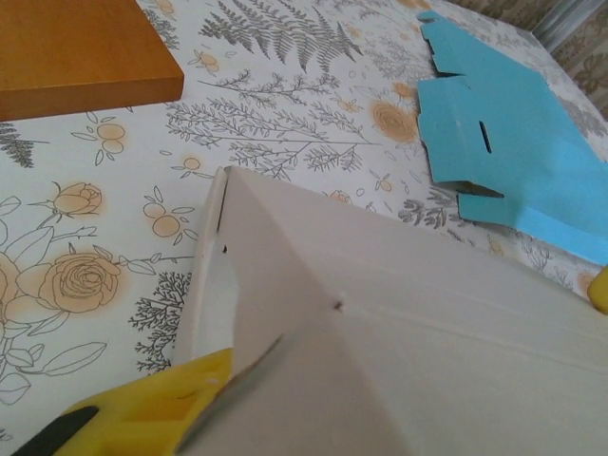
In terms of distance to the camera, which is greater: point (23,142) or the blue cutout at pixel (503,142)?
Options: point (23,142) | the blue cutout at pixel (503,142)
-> the blue cutout at pixel (503,142)
